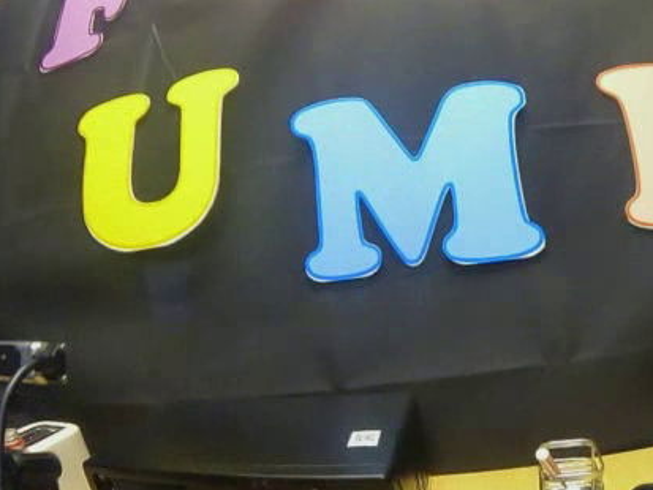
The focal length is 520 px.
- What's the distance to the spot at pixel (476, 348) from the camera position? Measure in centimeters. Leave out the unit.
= 75.2
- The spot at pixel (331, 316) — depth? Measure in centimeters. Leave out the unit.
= 82.0
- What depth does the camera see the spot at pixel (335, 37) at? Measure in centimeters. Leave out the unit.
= 86.4
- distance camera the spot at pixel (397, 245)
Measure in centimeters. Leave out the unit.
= 79.7
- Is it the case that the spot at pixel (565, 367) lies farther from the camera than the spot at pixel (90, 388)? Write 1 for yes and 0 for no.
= 0
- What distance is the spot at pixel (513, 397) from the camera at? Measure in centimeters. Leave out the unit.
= 72.8
